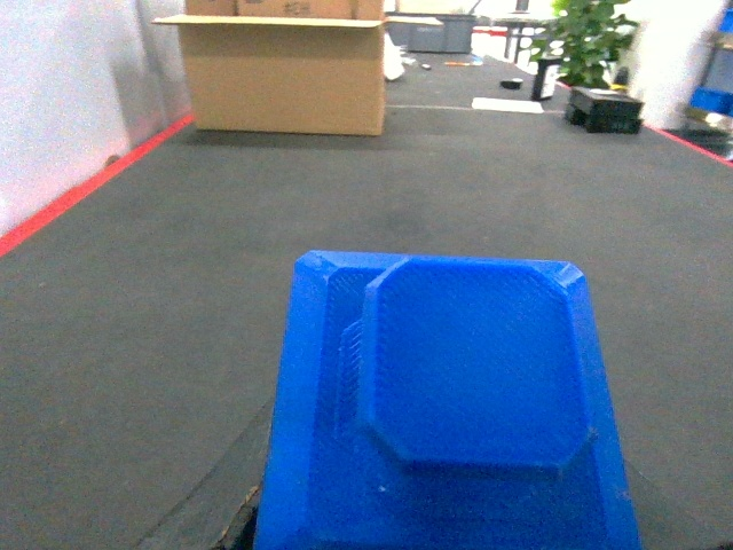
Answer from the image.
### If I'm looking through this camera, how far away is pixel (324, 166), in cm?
94.5

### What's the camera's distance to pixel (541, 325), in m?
0.066

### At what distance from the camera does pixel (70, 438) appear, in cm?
36.9

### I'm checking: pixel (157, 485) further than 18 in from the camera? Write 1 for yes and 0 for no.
0

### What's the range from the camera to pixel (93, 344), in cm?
46.6

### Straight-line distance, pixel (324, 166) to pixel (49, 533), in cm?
76.6

